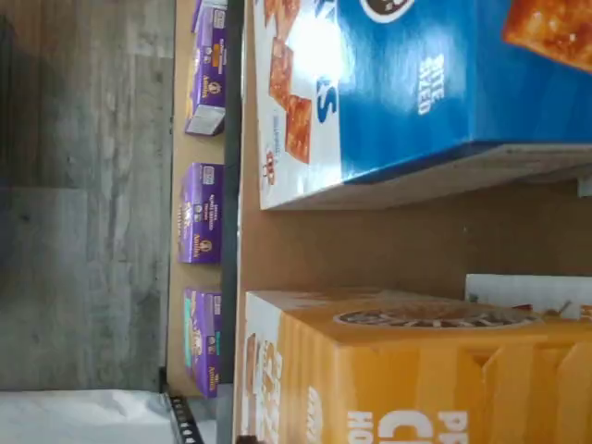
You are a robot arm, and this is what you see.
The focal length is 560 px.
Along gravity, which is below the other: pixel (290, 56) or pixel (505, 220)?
pixel (505, 220)
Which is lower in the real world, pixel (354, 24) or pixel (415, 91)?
pixel (354, 24)
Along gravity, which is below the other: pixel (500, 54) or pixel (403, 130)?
pixel (403, 130)
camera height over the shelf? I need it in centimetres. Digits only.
31.6
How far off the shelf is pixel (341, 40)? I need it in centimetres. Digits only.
13.7
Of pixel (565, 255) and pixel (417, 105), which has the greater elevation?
pixel (417, 105)
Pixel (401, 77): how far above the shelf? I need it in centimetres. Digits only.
17.9
